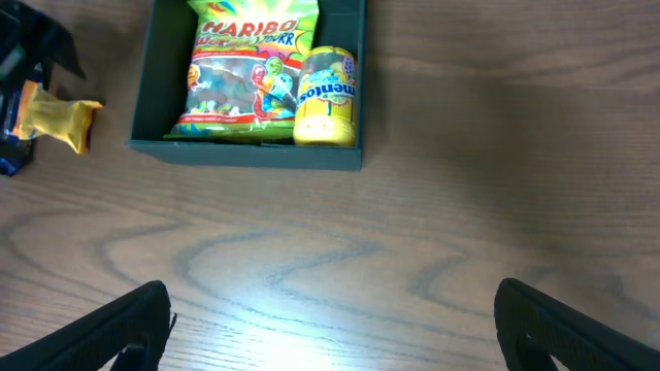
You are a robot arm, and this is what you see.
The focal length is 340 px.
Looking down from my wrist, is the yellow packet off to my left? yes
